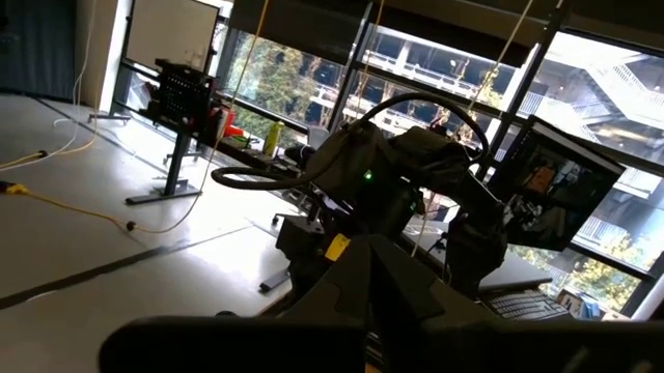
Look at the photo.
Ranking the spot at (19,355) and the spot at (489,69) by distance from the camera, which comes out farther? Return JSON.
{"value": "spot at (489,69)"}
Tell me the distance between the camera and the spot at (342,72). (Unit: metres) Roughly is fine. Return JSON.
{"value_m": 3.5}
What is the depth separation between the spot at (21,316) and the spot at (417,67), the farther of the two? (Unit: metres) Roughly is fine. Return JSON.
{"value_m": 1.8}
